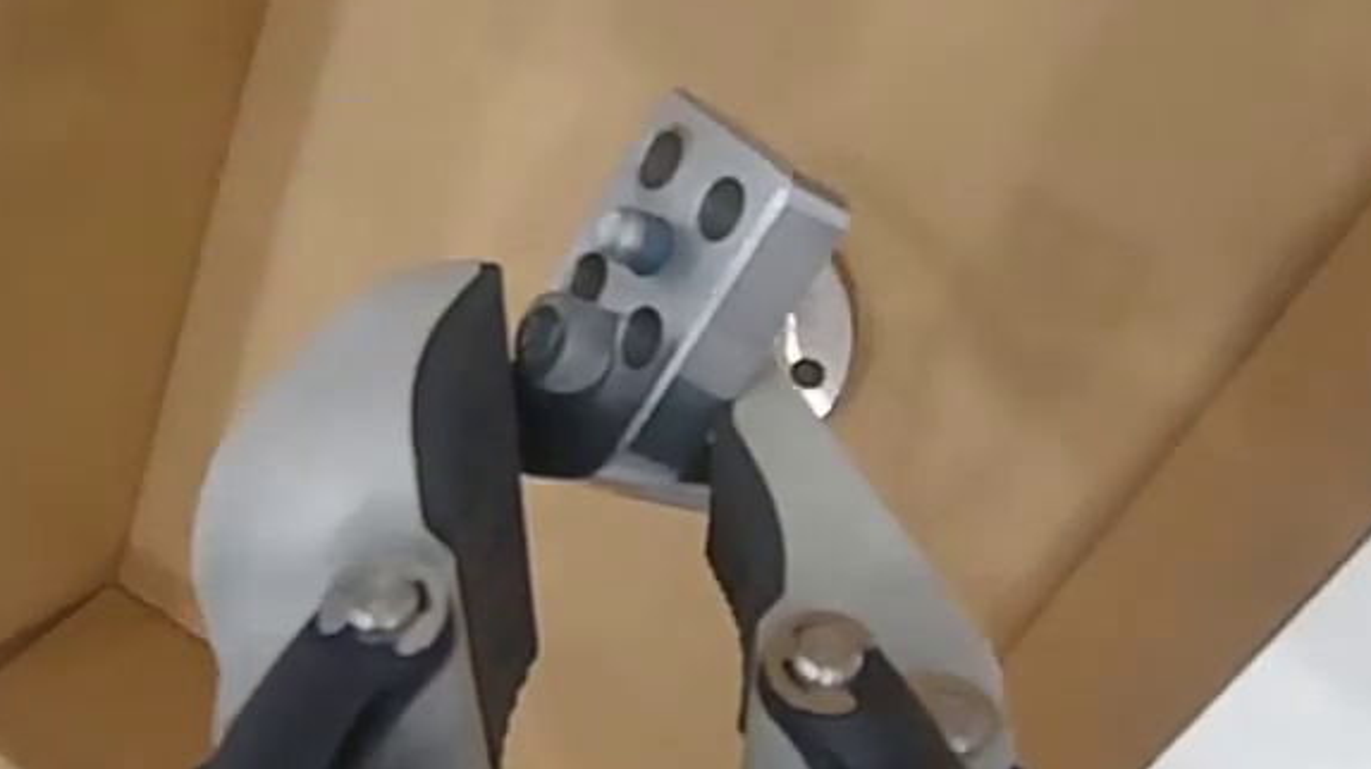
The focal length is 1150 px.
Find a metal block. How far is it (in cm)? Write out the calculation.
Position in the image: (696, 259)
Opposite edges: (572, 482), (761, 150)
Apparent size = sqrt((761 - 572)^2 + (482 - 150)^2) = 382 px
Real size ≈ 4.1 cm
Distance from the camera = focal length * real size / apparent size = 1150 * 4.1 / 382 = 12.3 cm
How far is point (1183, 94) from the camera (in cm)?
18.5
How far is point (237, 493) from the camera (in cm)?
10.9
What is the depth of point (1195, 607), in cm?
17.0
